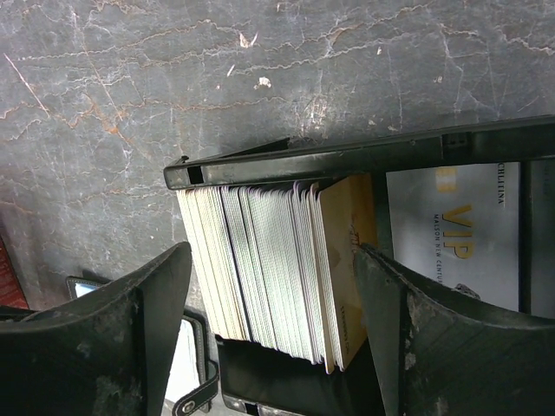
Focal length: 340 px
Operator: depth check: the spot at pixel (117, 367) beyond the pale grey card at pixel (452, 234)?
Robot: No.
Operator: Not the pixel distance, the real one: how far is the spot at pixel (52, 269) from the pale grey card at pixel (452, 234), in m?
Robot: ~0.389 m
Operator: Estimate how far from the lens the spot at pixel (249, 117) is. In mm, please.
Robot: Its depth is about 202 mm.
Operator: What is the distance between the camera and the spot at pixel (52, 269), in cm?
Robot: It's 36.5 cm away.
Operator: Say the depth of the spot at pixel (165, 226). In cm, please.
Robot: It's 26.3 cm away.
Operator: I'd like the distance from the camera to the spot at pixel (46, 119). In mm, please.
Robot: Around 291 mm.
